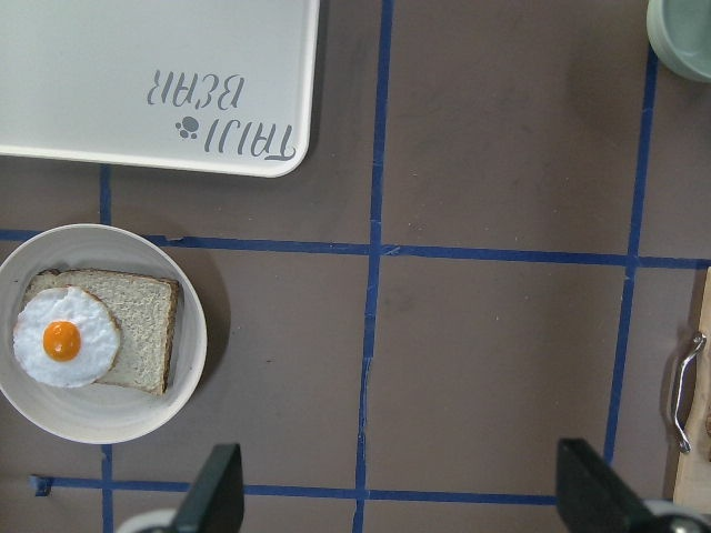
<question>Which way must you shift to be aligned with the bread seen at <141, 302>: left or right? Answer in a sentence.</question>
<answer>To bring the tool in line with the bread seen at <141, 302>, nudge it left.</answer>
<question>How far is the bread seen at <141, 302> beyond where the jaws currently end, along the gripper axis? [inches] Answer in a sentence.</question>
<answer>The approach-axis offset between the TCP and the bread seen at <141, 302> is 11.6 inches.</answer>
